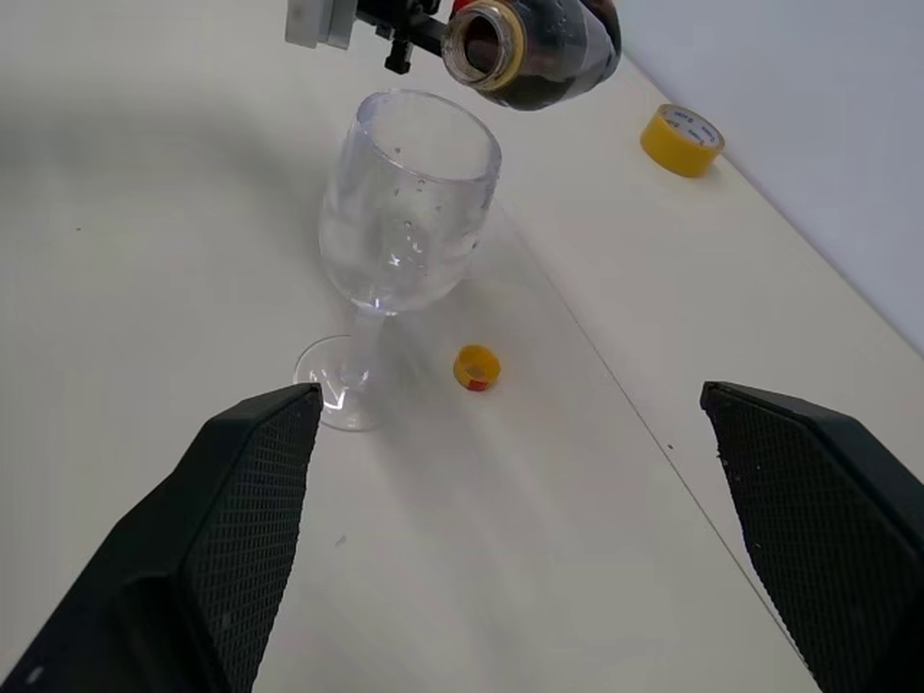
the yellow cap at column 477, row 368, width
(Unit: cm)
=> Approximately 2.9 cm.
Quick one: depth of the yellow cap at column 477, row 368? (Unit: cm)
=> Approximately 37.2 cm.
